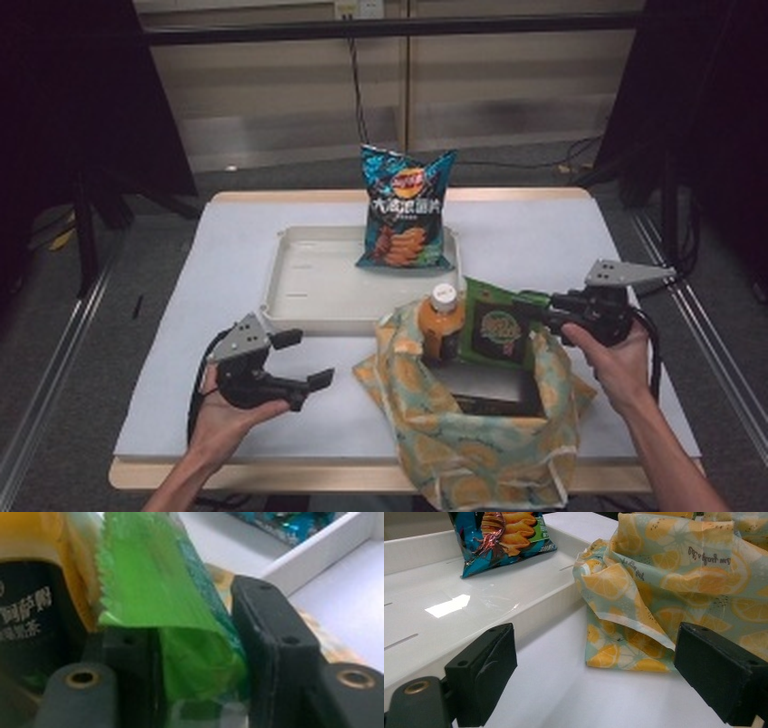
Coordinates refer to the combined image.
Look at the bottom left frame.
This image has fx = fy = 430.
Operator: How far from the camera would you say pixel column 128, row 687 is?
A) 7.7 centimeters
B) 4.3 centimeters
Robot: A)
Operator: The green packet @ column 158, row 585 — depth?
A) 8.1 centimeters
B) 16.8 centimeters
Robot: A)
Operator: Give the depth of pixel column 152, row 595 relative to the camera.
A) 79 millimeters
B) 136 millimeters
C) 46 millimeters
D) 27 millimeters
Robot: A)
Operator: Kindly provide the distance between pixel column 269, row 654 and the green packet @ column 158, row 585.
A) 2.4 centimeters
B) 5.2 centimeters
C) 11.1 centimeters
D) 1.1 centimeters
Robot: A)
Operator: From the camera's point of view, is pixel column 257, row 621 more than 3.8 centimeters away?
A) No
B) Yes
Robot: B)
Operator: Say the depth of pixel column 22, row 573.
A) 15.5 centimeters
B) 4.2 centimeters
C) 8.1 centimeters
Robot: A)
